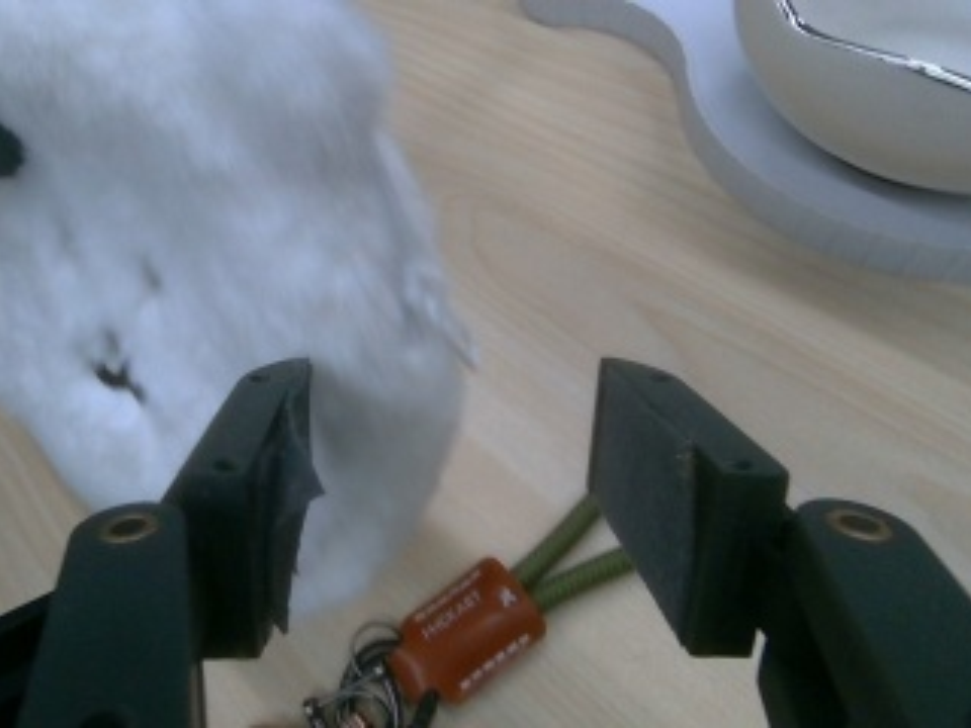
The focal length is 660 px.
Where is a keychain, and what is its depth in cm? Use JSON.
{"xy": [429, 659], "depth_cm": 16.7}
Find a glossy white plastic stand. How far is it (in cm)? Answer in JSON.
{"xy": [905, 232], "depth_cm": 19.0}
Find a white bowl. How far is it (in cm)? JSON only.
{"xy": [896, 80], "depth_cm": 15.0}
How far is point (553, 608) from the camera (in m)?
0.18
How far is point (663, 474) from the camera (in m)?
0.08
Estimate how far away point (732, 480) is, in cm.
6.9
